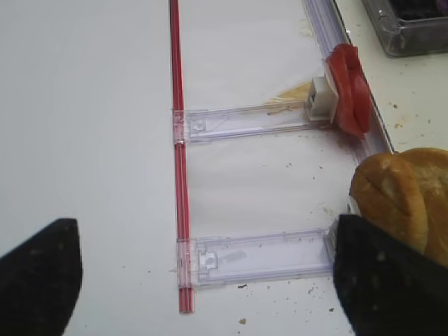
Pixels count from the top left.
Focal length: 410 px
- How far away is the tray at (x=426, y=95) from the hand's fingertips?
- about 36.6 centimetres
